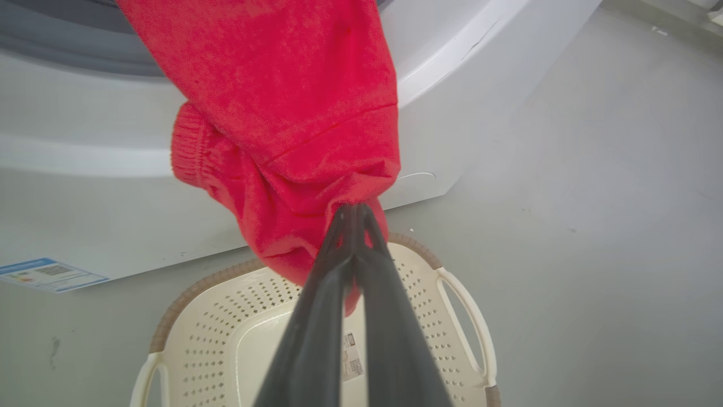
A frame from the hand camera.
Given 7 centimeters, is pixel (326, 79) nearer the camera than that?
no
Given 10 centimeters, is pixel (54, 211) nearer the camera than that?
no
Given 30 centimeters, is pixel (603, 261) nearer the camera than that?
no
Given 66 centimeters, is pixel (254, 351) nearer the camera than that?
yes
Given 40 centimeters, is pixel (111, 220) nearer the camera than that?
yes
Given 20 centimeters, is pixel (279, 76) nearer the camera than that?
yes
